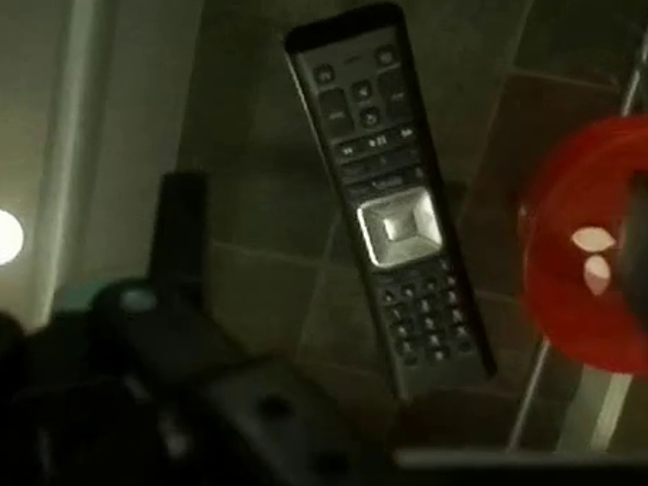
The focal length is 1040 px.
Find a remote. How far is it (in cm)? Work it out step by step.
Location: (347, 51)
Edges: (345, 214), (443, 188)
Size in the image = √((443 − 345)² + (214 − 188)²) = 101 px
Physical size ≈ 4.4 cm
Distance from the camera = focal length × physical size ÷ size in the image = 1040 × 4.4 ÷ 101 = 45.3 cm
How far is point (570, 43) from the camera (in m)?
0.469
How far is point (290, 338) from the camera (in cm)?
53.4
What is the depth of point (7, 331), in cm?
11.5
